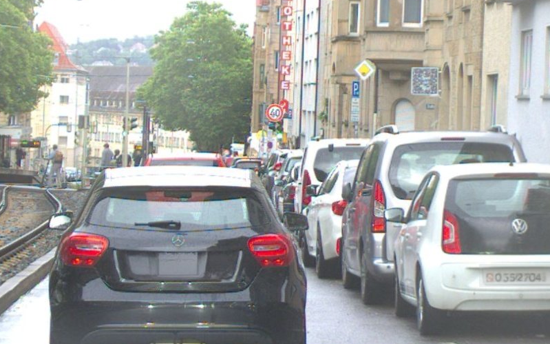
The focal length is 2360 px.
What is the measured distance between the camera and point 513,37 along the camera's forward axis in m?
51.7

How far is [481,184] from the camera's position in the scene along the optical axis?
1977cm

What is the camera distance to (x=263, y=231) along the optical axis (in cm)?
1542

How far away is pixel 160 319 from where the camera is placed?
50.3ft

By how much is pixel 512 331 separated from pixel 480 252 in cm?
73

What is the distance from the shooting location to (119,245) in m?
15.4

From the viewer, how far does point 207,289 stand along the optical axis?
605 inches

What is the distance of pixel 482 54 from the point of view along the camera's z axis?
187ft

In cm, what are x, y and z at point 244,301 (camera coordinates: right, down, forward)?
(-20, 84, 1544)

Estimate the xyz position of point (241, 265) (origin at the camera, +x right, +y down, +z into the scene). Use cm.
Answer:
(-22, 59, 1513)

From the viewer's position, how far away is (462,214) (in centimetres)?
1975

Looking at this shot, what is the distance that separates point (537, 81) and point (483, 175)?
2785cm

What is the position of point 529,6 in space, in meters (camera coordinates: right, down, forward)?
(5.31, -3.43, 49.36)

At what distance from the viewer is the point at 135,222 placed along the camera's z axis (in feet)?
50.6
